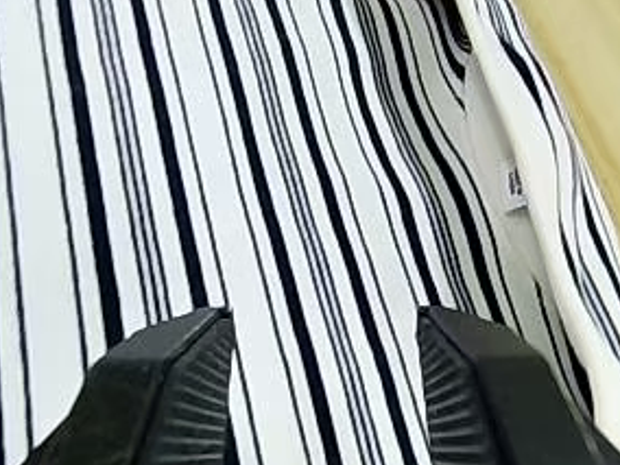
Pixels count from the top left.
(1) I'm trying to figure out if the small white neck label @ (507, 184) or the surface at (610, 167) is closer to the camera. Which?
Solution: small white neck label @ (507, 184)
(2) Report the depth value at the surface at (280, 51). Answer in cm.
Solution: 21.3
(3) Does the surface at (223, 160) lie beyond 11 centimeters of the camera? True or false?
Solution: True
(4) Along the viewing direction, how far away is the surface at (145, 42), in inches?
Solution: 7.7
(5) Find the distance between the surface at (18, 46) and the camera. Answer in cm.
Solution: 17.9
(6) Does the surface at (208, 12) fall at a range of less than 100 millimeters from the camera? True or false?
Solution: False
